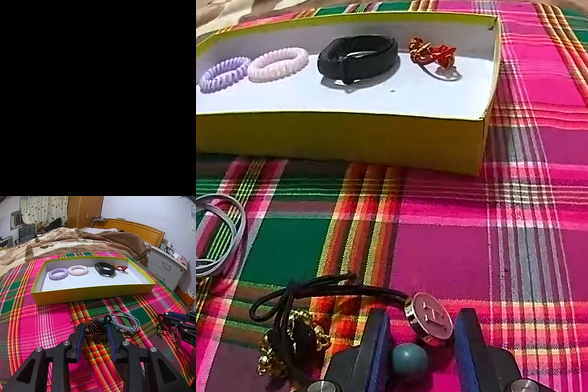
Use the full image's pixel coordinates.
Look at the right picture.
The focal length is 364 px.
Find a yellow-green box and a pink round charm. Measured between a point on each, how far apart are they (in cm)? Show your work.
Yellow-green box: at (304, 138), depth ≈ 17.8 cm
Pink round charm: at (432, 314), depth ≈ 12.3 cm
Offset in the image plane ≈ 10.0 cm
Depth offset = 17.8 − 12.3 = 5.5 cm
Straight-line distance = √(offset in the image plane² + depth offset²) = √(10.0² + 5.5²) = 11.4 cm
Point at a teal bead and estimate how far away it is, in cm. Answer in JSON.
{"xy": [411, 360], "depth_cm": 11.2}
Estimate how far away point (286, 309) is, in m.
0.117
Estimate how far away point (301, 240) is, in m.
0.157
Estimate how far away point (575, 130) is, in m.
0.196
